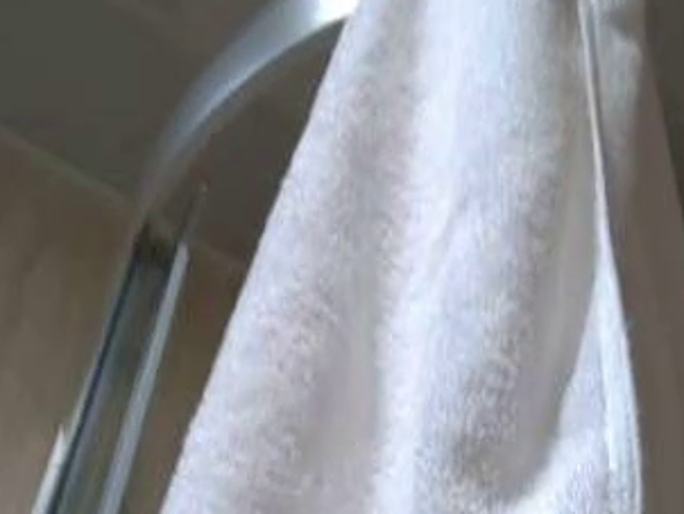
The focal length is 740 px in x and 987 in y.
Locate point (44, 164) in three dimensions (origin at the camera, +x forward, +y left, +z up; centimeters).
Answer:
(120.7, 46.4, 10.7)

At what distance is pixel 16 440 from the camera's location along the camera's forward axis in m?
0.981

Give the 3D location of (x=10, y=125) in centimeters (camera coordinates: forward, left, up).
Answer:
(119.3, 50.8, 14.9)

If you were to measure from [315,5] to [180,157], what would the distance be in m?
0.167

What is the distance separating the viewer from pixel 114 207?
4.035 ft

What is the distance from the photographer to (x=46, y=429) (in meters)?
1.008

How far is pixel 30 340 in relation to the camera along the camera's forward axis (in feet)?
3.466

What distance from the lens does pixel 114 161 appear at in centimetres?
120.1

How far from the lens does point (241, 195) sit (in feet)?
3.897

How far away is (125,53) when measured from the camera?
109.7cm

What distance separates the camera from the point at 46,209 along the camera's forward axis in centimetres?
116.7

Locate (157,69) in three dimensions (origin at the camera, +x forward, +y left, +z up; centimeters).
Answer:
(110.4, 26.2, 20.1)

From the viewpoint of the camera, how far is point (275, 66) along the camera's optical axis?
1.935 ft
